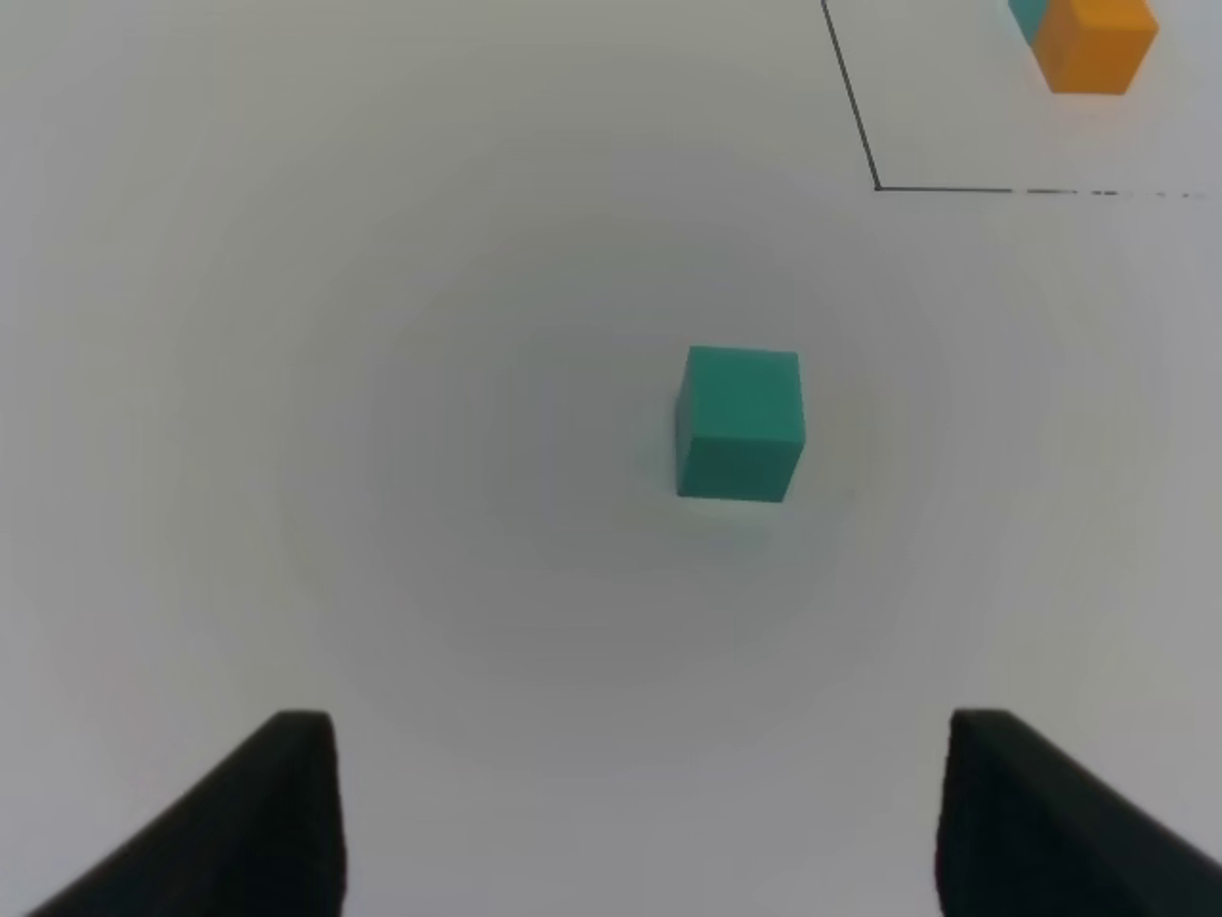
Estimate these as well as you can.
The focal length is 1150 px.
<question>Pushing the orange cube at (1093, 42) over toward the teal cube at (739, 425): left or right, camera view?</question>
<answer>left</answer>
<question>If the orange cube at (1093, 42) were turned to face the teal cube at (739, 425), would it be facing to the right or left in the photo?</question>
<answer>left</answer>
